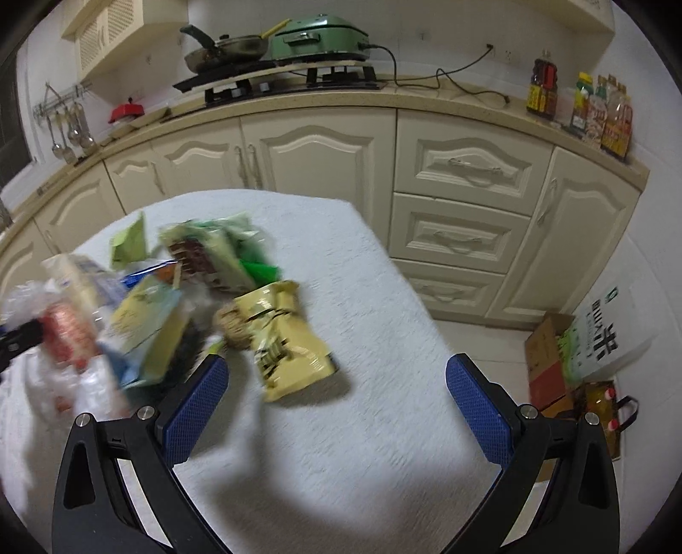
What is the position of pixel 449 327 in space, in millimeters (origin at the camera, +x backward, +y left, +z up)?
(-918, -434, -180)

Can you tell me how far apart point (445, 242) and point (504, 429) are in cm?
67.8

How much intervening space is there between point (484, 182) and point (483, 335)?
0.61 m

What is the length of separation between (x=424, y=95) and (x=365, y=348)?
53.8 centimetres

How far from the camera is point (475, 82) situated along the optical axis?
690 millimetres

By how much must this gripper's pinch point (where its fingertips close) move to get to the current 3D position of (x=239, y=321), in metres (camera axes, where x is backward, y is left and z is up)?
(-0.004, 0.052, 0.015)

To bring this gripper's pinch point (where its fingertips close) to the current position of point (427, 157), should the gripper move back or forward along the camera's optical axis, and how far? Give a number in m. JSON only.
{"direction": "forward", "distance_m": 0.391}

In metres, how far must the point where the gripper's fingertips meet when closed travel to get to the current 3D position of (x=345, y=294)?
0.04

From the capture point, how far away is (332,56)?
0.47m

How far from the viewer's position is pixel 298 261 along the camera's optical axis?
0.610 feet

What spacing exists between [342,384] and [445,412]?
0.05 metres

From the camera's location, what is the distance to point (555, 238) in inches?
21.19

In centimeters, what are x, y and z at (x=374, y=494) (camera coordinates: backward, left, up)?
(-8.4, -1.7, -9.2)

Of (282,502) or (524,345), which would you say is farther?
(524,345)

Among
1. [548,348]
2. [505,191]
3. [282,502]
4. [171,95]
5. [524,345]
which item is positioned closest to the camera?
[282,502]

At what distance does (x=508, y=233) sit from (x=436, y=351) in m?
0.64

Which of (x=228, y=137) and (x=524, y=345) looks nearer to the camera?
(x=228, y=137)

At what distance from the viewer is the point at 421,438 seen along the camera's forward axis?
0.329 feet

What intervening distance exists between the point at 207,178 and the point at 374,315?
75.2 centimetres

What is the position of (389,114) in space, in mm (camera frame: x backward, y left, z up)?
(-470, -115, 351)

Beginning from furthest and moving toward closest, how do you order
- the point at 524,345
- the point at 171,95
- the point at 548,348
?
the point at 171,95 → the point at 524,345 → the point at 548,348

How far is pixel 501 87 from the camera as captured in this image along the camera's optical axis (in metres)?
0.66

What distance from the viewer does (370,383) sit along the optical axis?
122 millimetres

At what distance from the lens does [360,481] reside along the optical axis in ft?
0.29

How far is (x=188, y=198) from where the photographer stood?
0.29m

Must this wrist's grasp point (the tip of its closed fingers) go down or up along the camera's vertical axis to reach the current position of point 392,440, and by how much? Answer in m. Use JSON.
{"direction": "down", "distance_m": 0.036}

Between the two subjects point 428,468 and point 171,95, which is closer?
point 428,468
